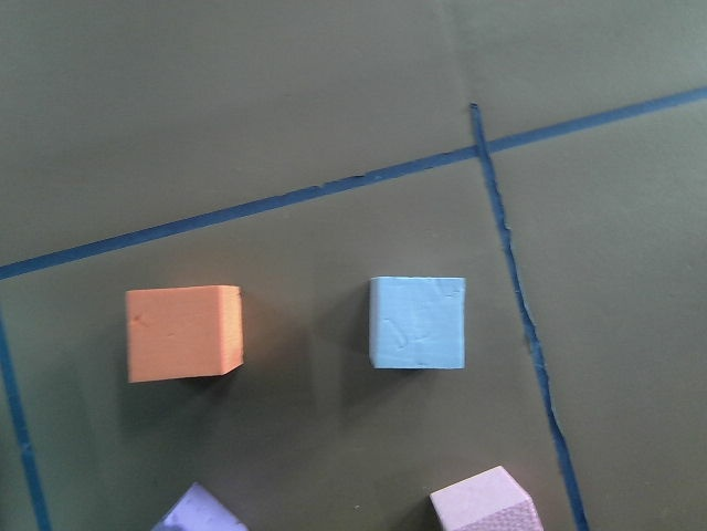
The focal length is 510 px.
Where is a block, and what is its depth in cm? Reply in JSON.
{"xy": [415, 310], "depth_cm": 30.8}
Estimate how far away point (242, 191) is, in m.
0.349
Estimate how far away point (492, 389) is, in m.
0.339
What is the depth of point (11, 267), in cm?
35.3
